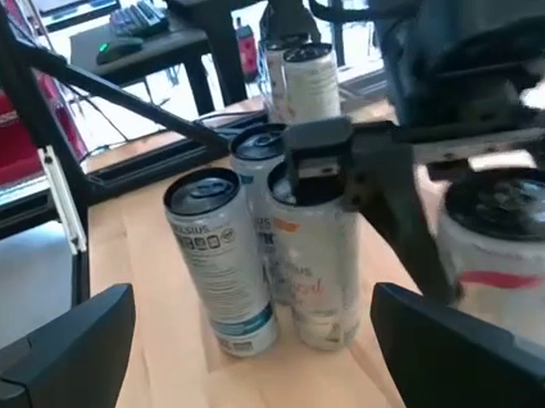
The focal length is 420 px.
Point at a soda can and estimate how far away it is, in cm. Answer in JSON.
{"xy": [312, 223], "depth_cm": 26.0}
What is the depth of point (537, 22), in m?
0.153
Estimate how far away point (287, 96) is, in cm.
45.9
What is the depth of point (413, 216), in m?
0.190
